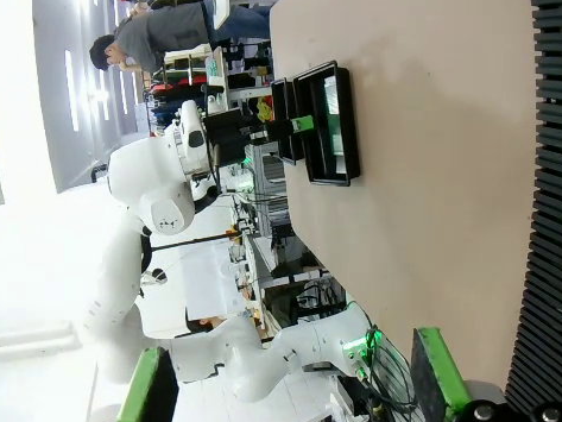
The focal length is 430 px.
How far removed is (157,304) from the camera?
318.0 centimetres

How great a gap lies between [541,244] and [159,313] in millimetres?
3229

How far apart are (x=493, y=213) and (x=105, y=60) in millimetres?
2673

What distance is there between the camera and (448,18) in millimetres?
355

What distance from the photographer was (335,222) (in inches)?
31.47

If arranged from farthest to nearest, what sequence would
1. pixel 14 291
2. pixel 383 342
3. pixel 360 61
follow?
pixel 14 291 > pixel 383 342 > pixel 360 61

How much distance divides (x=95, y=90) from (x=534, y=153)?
636.8 centimetres

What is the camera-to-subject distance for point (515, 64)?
0.941ft

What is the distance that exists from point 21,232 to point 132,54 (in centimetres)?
244.4

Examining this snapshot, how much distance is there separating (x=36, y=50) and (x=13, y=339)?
9.708 feet

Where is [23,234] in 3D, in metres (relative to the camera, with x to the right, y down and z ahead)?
(-2.577, 0.202, 3.761)

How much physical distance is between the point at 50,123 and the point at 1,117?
531 millimetres

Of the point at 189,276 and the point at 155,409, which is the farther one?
the point at 189,276

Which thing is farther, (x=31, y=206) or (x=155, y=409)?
(x=31, y=206)

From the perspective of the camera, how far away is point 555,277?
0.843 feet

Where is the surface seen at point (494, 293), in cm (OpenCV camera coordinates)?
(19.8, 7.5, 36.0)

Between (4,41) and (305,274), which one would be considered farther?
(4,41)

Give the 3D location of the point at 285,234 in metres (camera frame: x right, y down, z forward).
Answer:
(0.033, 0.168, 3.044)

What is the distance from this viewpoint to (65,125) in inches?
170.57

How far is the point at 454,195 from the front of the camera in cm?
40.6

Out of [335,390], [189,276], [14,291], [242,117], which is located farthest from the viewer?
[14,291]

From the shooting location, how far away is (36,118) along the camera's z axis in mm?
3571

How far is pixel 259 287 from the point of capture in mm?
2720
